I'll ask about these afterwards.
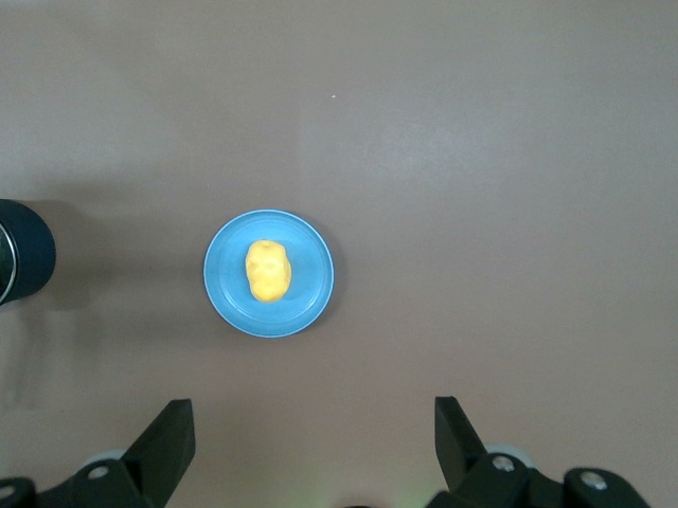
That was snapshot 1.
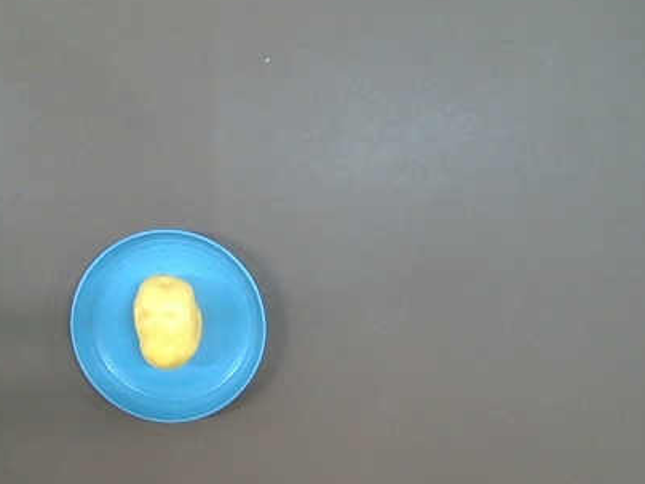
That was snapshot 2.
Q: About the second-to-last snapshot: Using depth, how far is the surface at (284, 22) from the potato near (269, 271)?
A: 0.360 meters
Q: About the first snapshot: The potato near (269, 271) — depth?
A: 0.579 meters
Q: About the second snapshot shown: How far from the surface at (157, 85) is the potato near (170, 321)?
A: 0.235 meters
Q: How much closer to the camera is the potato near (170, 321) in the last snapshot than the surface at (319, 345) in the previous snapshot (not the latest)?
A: 0.089 meters
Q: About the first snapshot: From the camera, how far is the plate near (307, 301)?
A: 0.636 meters
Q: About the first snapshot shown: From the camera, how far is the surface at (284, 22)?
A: 0.588 meters
